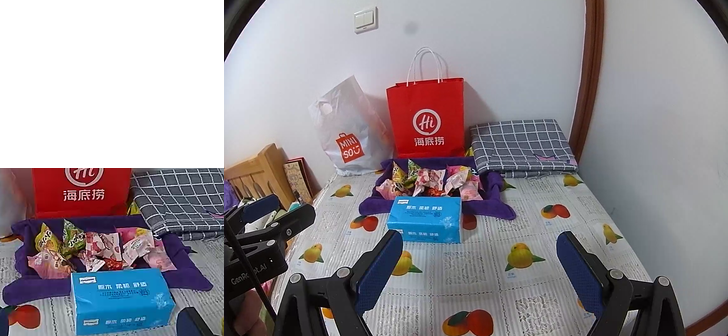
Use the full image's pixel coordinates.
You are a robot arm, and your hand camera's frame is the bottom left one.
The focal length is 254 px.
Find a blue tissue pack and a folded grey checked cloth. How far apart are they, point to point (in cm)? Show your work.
Blue tissue pack: pixel (120, 300), depth ≈ 36.6 cm
Folded grey checked cloth: pixel (190, 199), depth ≈ 66.3 cm
Gap across the image ≈ 31.3 cm
Depth gap = 66.3 − 36.6 = 29.7 cm
Distance = √(gap across the image² + depth gap²) = √(31.3² + 29.7²) = 43.1 cm
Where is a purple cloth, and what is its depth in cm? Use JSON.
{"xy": [31, 292], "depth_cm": 42.0}
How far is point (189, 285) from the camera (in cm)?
46.3
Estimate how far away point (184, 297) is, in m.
0.449
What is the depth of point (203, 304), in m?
0.435
